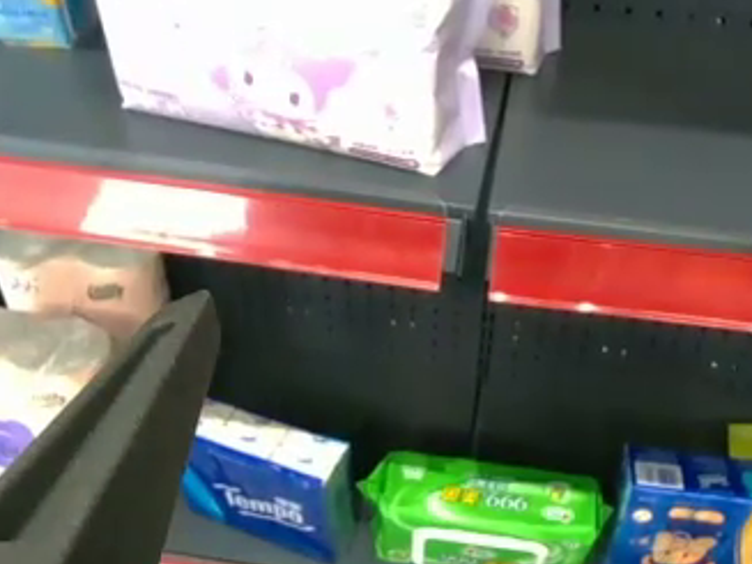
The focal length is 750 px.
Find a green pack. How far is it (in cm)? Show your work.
Position in the image: (484, 521)
Edge pixels: (375, 505), (596, 537)
Apparent size = sqrt((596 - 375)^2 + (537 - 505)^2) = 223 px
Actual size ≈ 18.1 cm
Depth = focal length * actual size / apparent size = 750 * 18.1 / 223 = 60.9 cm
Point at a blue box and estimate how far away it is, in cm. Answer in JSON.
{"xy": [718, 519], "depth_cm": 60.6}
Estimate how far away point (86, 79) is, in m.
0.456
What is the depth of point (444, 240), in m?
0.385
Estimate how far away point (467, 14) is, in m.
0.381
